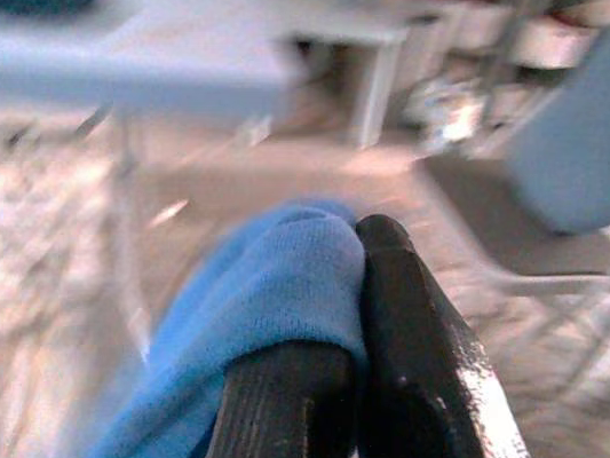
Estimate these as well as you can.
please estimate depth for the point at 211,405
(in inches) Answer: 2.6 inches
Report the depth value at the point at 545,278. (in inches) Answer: 32.3 inches
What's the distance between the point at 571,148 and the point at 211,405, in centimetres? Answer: 98.1 centimetres
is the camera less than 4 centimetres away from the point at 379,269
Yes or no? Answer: no
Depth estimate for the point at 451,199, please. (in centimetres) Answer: 91.5 centimetres
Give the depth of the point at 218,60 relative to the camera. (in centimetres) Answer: 44.5 centimetres
